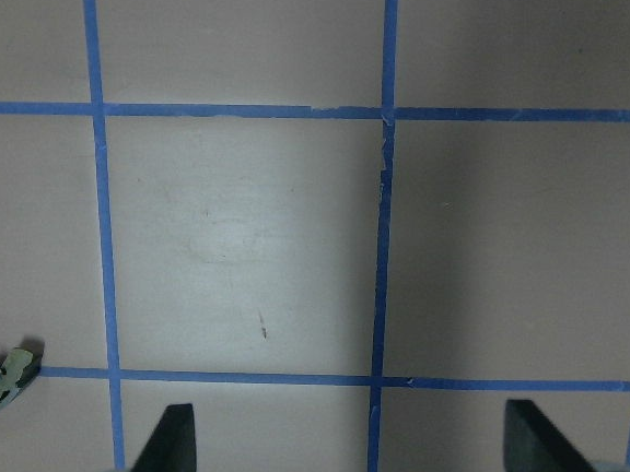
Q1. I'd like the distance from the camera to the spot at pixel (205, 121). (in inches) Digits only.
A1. 16

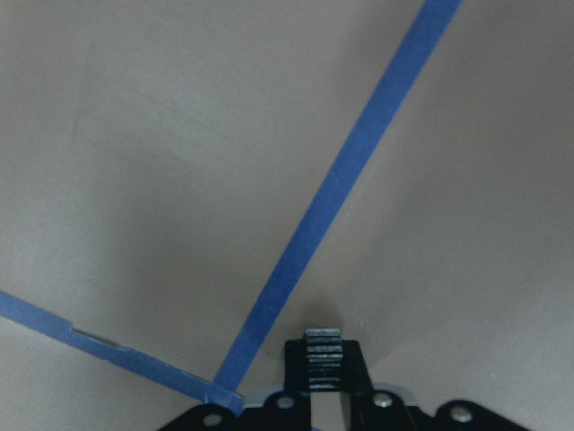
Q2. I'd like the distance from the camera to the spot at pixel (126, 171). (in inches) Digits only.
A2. 6

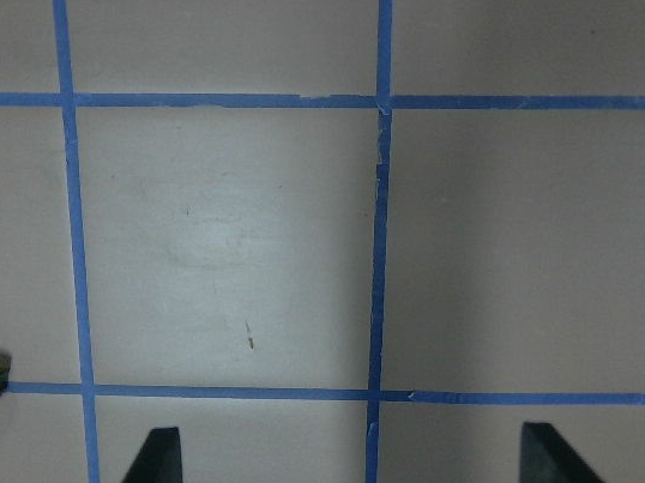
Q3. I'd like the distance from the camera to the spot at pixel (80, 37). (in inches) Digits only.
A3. 16

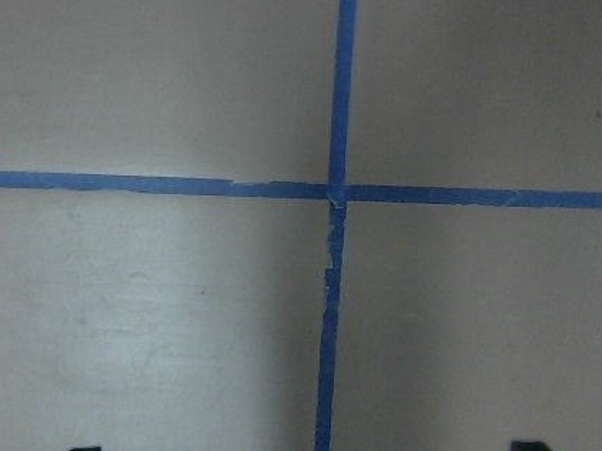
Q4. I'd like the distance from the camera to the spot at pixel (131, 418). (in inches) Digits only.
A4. 16

